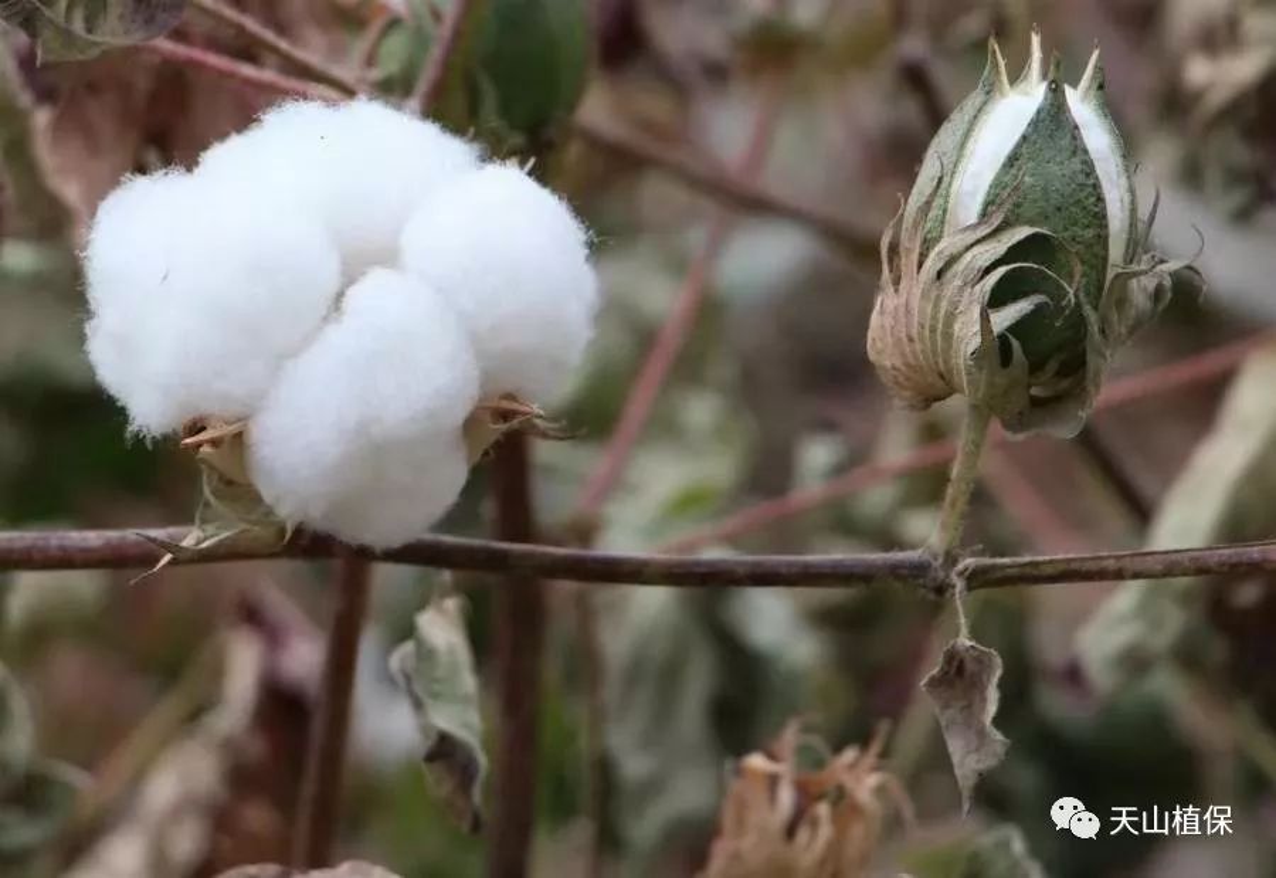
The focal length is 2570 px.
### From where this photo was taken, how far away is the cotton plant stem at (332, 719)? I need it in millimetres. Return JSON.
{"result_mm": 378}

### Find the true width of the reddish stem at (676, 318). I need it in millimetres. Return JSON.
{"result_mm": 6}

